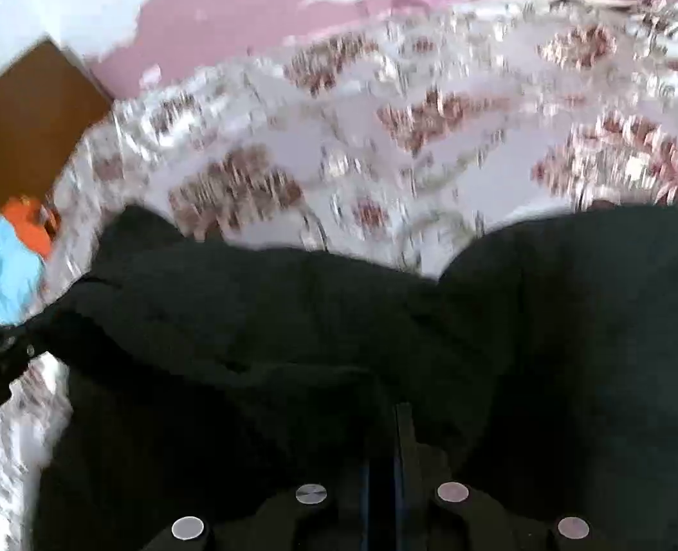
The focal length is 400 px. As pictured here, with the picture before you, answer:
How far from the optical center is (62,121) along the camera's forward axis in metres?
0.998

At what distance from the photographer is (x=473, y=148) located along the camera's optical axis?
358 mm

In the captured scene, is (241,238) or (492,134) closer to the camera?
(492,134)

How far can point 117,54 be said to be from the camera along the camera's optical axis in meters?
1.058

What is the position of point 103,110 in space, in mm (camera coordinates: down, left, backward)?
(-605, 844, -1143)

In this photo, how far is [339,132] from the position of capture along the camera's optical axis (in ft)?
1.541

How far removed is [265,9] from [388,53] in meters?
0.536

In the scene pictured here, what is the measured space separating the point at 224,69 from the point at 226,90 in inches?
4.04

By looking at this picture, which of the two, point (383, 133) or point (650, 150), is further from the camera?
point (383, 133)

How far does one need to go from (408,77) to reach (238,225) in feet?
1.192

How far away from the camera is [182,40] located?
0.998 meters

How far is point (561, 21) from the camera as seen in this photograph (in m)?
0.526

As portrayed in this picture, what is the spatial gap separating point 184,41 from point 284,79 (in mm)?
603

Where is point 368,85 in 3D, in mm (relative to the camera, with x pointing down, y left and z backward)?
(-301, -40, -572)

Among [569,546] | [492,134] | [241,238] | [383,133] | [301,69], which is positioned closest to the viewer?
[569,546]

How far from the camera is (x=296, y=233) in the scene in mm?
404

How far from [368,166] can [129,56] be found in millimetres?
1161

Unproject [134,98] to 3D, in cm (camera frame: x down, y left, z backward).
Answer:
(-54.5, 62.2, -100.1)

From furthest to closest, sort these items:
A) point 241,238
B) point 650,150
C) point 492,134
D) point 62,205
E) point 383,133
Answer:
point 62,205 → point 383,133 → point 241,238 → point 492,134 → point 650,150

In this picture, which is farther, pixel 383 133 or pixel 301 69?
pixel 301 69

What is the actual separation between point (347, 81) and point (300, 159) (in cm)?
25.1

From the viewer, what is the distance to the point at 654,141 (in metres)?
0.242

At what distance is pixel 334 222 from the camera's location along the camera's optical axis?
1.321 ft
